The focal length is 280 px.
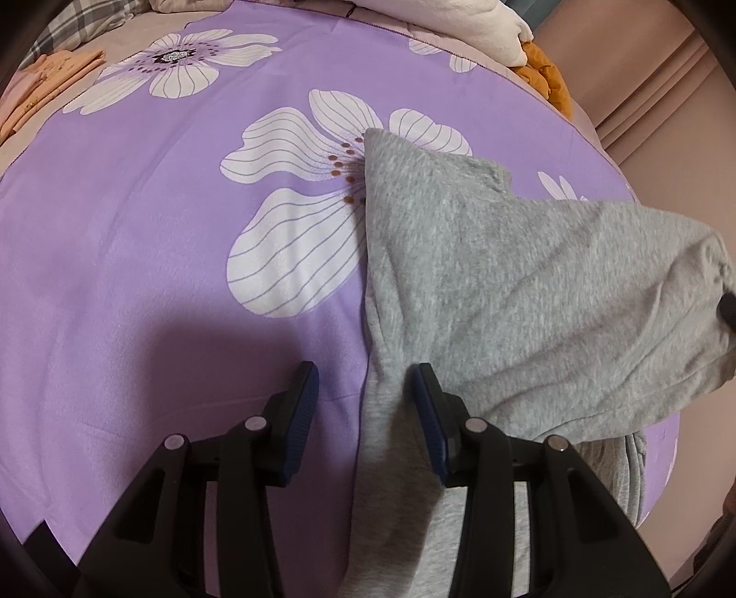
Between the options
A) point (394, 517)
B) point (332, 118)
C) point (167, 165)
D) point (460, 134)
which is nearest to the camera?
point (394, 517)

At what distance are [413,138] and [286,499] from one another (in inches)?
10.33

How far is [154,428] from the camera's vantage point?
76 mm

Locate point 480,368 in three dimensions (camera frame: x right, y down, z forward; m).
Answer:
(0.054, 0.033, 0.126)

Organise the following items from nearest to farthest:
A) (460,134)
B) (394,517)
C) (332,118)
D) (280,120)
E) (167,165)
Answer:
1. (394,517)
2. (167,165)
3. (280,120)
4. (332,118)
5. (460,134)

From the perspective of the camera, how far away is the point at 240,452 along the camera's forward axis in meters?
0.063

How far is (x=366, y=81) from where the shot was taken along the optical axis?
0.237 m

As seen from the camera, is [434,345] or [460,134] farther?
[460,134]

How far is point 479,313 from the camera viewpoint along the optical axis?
0.134 m

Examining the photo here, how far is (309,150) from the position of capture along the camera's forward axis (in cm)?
15.7

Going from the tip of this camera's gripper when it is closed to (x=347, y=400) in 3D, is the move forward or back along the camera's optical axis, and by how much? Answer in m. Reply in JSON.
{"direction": "back", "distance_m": 0.019}

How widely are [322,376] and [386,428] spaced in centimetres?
3.4

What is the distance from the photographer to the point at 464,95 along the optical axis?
0.326 meters

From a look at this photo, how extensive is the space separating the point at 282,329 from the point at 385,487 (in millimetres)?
79

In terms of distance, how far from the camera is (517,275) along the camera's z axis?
148 mm

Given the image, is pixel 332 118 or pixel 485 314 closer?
pixel 485 314

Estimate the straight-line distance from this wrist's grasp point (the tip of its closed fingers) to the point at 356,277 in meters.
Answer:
0.047

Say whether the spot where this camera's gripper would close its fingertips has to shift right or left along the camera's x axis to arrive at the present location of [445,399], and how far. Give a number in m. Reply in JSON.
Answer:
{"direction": "right", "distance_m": 0.027}

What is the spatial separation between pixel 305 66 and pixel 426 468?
1.121 feet

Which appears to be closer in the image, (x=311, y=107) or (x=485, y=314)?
(x=485, y=314)

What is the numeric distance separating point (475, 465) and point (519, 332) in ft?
0.299

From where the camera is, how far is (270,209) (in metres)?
0.131

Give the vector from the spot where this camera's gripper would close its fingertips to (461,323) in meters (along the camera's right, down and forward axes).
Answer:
(0.045, -0.024, 0.001)

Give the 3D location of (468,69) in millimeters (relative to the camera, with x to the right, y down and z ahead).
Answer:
(170, -395, 339)

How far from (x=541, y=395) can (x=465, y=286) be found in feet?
0.238

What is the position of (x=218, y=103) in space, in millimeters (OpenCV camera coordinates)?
(-111, -145, 148)

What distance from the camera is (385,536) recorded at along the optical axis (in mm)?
88
